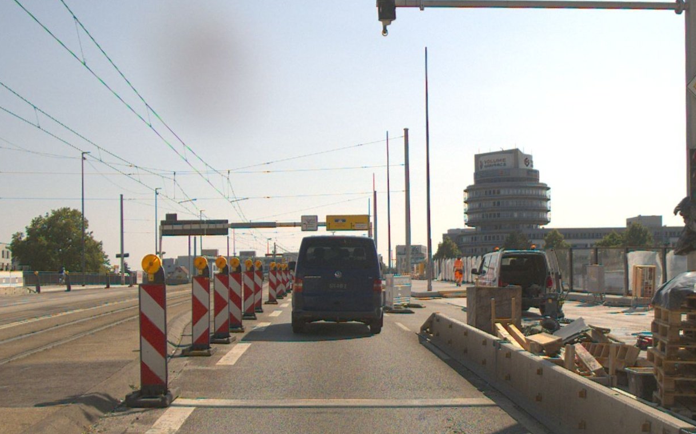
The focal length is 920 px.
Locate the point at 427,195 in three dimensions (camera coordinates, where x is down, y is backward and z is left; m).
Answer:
(-1.08, -47.97, -4.14)

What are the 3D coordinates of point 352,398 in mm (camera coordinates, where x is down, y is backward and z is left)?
(1896, -10020, -46)

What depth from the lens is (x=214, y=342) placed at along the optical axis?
1639 centimetres

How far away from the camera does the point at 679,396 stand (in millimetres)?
8616

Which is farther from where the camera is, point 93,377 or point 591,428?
point 93,377

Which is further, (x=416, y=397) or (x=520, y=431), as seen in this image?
(x=416, y=397)

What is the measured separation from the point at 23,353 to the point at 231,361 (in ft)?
10.7

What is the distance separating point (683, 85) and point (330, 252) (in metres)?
7.16

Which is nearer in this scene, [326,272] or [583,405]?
[583,405]

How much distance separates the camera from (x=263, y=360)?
13755 mm

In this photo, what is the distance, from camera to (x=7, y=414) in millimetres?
8186

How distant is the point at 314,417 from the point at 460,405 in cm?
167

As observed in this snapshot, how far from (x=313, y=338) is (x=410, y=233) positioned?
137 ft

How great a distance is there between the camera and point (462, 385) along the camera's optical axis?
11.1m

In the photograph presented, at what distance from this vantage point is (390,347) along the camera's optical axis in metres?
15.9

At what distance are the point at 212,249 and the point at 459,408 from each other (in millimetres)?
6451

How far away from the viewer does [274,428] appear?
831cm

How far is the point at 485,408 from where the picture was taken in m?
9.31

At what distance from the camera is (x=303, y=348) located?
15.8 m

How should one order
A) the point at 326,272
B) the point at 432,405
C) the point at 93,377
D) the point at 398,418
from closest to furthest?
the point at 398,418, the point at 432,405, the point at 93,377, the point at 326,272

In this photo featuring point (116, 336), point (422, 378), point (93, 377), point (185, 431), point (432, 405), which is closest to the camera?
point (185, 431)

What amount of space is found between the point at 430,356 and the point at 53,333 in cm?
785

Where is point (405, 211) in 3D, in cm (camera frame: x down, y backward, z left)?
(-35, -5902, -365)
